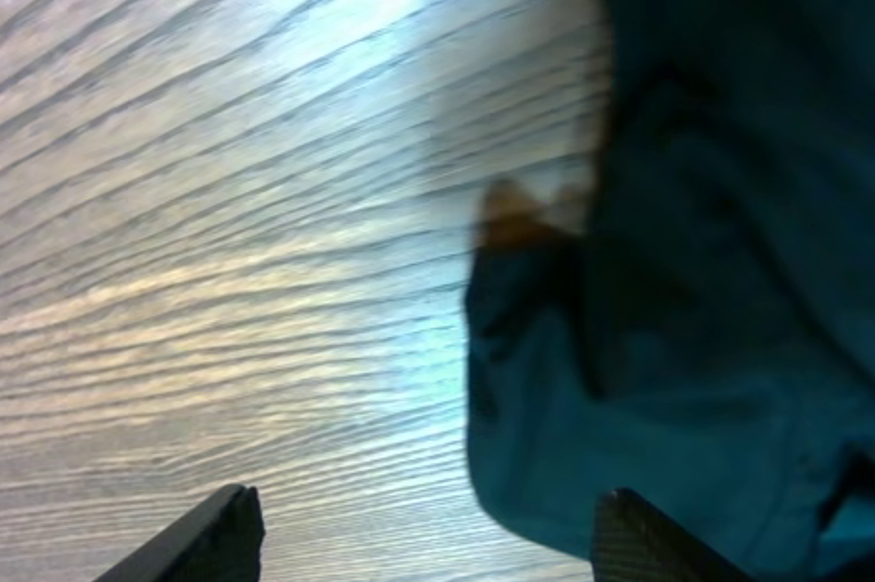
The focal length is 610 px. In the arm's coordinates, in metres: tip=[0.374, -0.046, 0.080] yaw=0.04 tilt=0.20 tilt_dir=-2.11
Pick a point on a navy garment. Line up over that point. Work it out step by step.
Navy garment: pixel (751, 356)
Where the gripper would land: (461, 245)
Gap right in the image ~ 0.071 m
Gap up in the image ~ -0.013 m
Image right, in the arm's axes = (cos(yaw), sin(yaw)) = (cos(0.04), sin(0.04)) = (0.999, 0.040)
Image up, in the arm's axes = (-sin(yaw), cos(yaw)) = (-0.040, 0.999)
Move = gap right * image right + gap up * image up = 0.071 * (0.999, 0.040) + (-0.013) * (-0.040, 0.999) = (0.071, -0.010) m
New position = tip + move = (0.374, -0.046) + (0.071, -0.010) = (0.445, -0.056) m
Distance to move = sqrt(0.071**2 + (-0.010)**2) = 0.072 m
Lined up already (within 0.02 m)? 0.072 >= 0.02, so no
